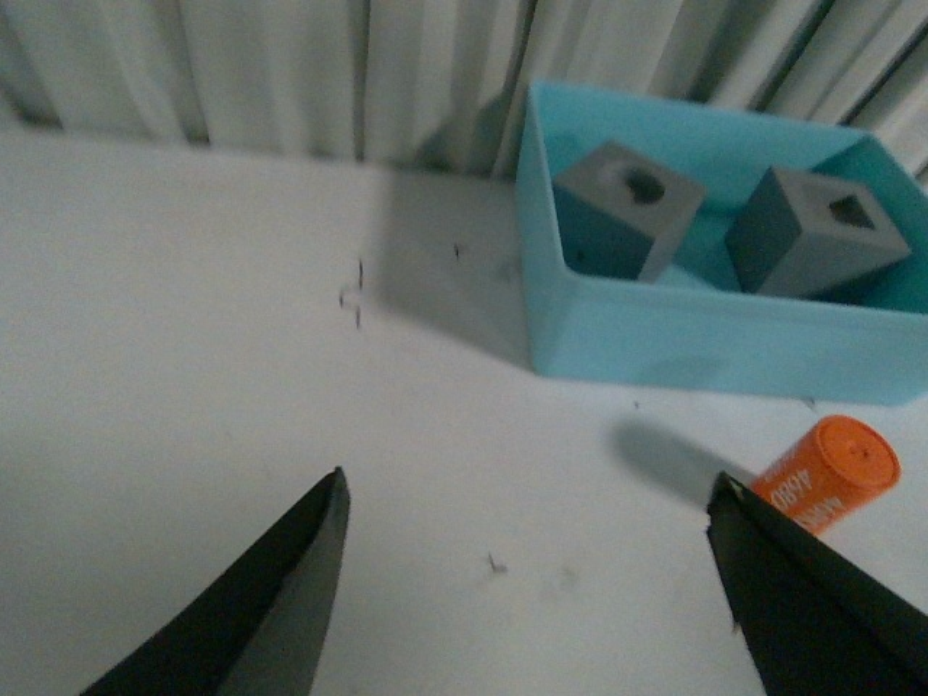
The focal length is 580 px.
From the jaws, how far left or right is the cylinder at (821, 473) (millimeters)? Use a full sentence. The side-to-side move that centers the gripper on the cylinder at (821, 473) is 176 millimeters right.
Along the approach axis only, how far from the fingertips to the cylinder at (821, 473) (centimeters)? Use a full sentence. The gripper's remaining advance to be level with the cylinder at (821, 473) is 14.9 centimeters.
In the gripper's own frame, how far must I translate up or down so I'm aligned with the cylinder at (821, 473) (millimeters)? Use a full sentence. The up/down move of the end effector in its own frame that lines it up with the cylinder at (821, 473) is 131 millimeters down.
